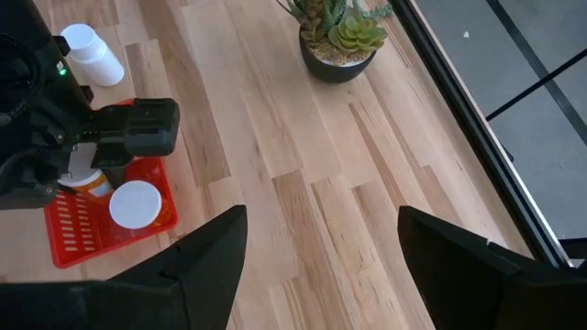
- tool tip to the basket near (86, 235) (inches): 12.4
- end effector to the white cap near (135, 201) axial (inches): 6.1
- fingertip-to-potted plant near (343, 37) lateral offset (inches; count right as positive): 1.7
- the white cap near (135, 201) lateral offset from jaws (inches; count right as positive): -6.5
- end effector to the potted plant near (343, 37) axial (inches): 11.5
